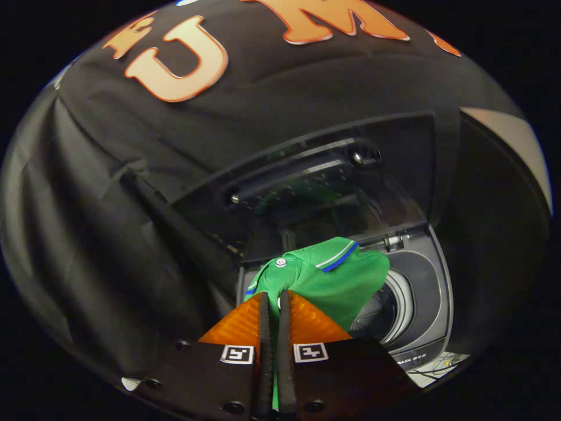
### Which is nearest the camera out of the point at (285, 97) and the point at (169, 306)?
The point at (285, 97)

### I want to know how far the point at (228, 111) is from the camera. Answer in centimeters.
About 44 cm

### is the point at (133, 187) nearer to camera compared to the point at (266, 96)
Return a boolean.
False

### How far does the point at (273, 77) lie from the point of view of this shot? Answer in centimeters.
About 35 cm

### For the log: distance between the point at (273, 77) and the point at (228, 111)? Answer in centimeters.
About 17 cm

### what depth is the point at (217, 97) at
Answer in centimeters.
About 40 cm

